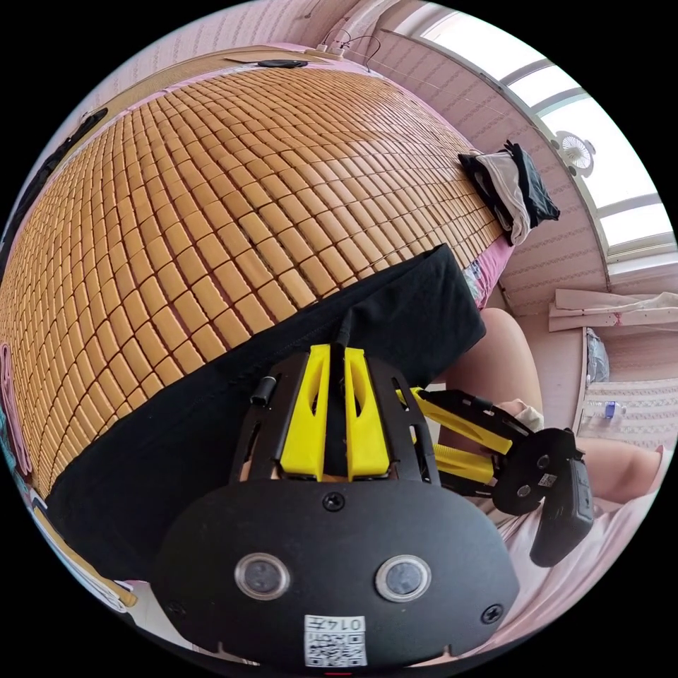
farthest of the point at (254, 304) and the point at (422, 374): The point at (422, 374)
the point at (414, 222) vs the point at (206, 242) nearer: The point at (206, 242)
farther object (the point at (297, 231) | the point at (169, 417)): The point at (297, 231)
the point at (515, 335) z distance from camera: 29.5 centimeters
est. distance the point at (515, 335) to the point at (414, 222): 28.3 centimeters
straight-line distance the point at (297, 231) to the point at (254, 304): 9.6 centimeters
